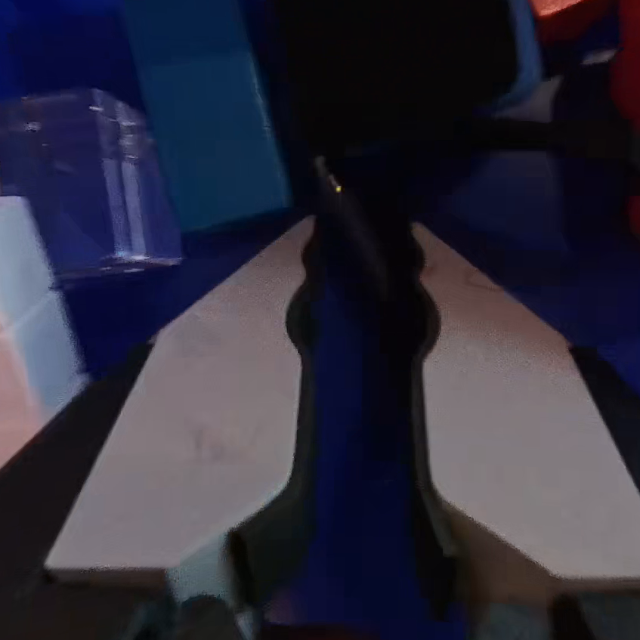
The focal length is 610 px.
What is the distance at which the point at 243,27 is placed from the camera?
144mm

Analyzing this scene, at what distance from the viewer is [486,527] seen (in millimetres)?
68

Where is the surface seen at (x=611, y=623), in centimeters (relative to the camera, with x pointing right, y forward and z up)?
(2.9, 5.9, -3.0)

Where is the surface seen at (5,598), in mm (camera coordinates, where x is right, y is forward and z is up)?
(-31, 66, -28)

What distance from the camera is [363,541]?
0.541 feet

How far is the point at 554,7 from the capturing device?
4.94 inches

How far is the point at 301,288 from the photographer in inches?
4.26

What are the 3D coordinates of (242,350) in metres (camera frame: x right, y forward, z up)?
(-0.011, 0.095, -0.004)

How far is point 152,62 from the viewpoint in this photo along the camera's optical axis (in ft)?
0.49

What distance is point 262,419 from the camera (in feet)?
0.27

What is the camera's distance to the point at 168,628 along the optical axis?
0.07 metres

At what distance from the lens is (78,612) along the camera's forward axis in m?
0.06
